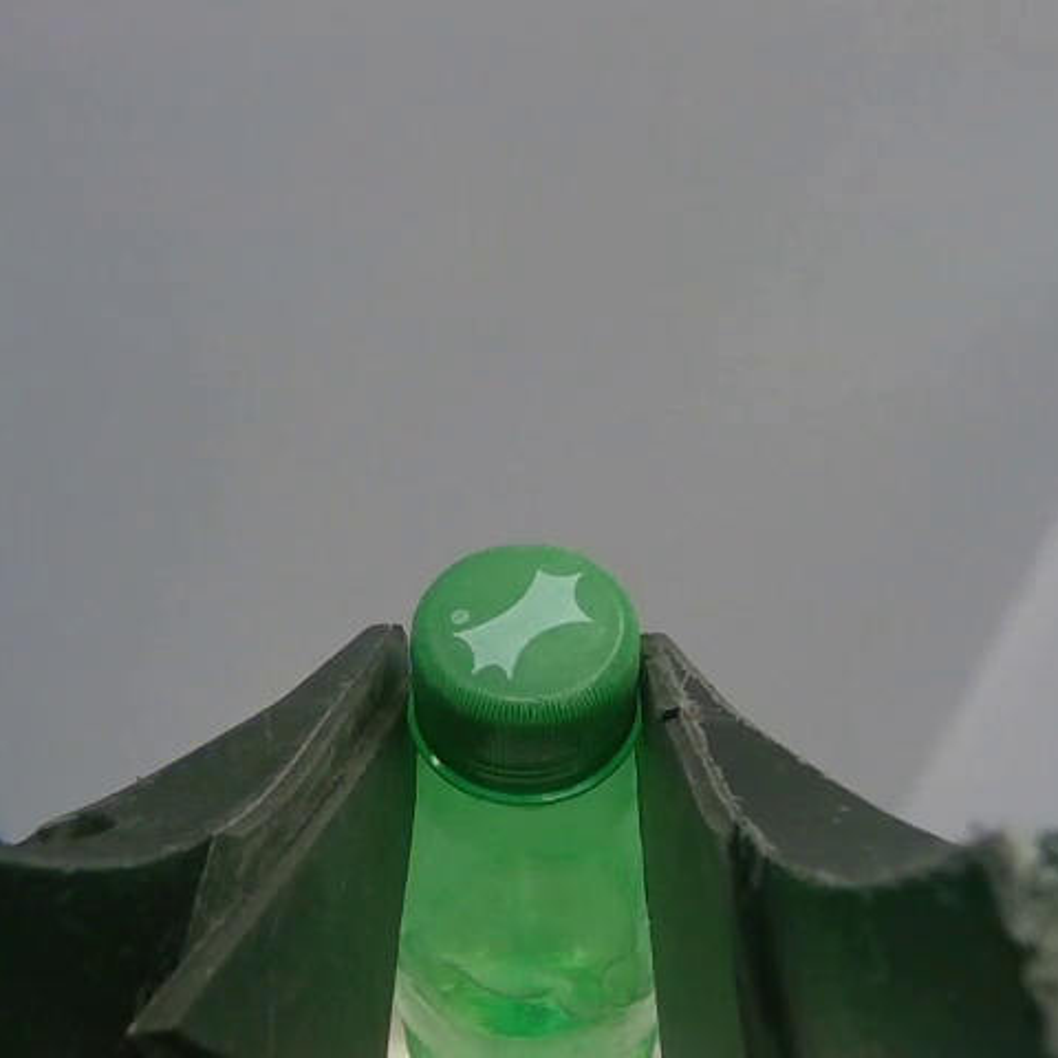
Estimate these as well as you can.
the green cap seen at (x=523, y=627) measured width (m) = 0.029
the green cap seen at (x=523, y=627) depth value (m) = 0.124
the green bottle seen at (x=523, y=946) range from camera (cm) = 14.5
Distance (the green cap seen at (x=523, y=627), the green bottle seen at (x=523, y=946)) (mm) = 55
